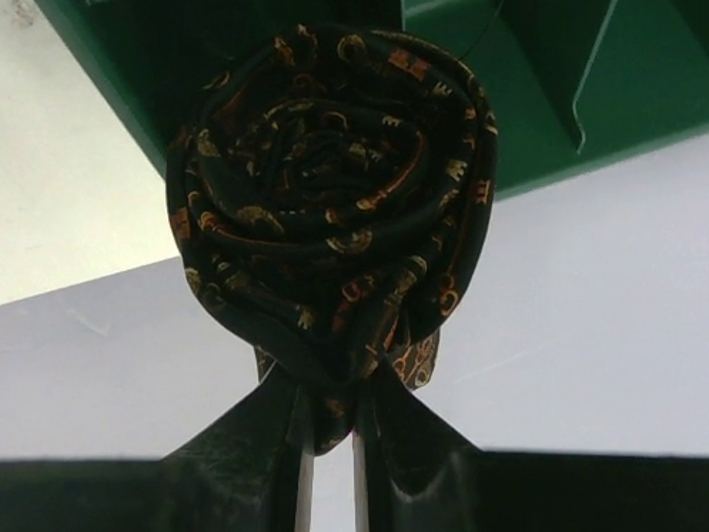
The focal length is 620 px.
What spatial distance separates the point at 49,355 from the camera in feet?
1.244

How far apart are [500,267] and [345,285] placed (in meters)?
0.305

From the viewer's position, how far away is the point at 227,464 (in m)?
0.072

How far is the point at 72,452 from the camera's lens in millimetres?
357

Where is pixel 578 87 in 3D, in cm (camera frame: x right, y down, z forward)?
(7.2, -5.7, 19.9)

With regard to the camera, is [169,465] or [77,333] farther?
[77,333]

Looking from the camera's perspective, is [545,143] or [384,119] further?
[545,143]

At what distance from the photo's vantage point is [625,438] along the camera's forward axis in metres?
0.371

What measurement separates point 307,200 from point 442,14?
0.440 feet

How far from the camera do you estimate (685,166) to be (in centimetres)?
44.9

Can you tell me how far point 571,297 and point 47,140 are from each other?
0.318 metres

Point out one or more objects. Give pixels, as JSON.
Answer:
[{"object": "rolled tie", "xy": [330, 237]}]

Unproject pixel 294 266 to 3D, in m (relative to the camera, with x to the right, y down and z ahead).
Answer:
(-0.012, 0.000, 0.122)

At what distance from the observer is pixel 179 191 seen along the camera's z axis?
5.14 inches

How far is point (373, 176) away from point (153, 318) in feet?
0.958

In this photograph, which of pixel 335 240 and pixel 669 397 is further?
pixel 669 397

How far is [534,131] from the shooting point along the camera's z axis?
0.703ft

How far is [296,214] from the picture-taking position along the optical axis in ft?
0.403
